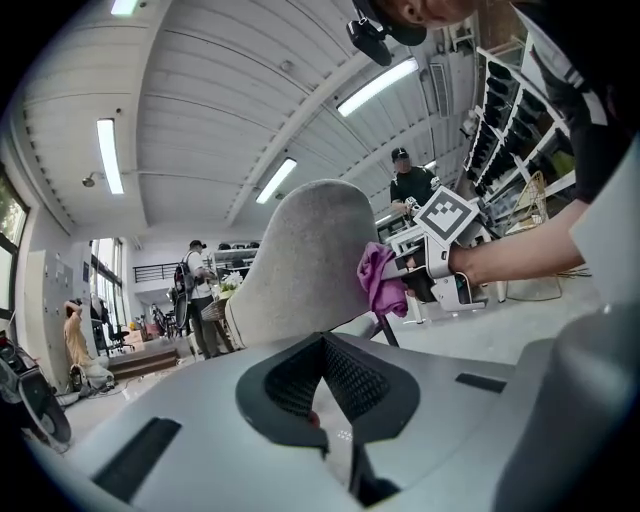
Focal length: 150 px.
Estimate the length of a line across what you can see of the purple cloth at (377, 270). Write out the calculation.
Real span ≈ 12.9 cm
Opposite edges: (368, 243), (392, 311)
Span in pixels = √((392 - 368)² + (311 - 243)²) = 72 px
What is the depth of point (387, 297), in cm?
24.0
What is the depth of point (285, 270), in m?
0.244
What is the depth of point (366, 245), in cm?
29.0
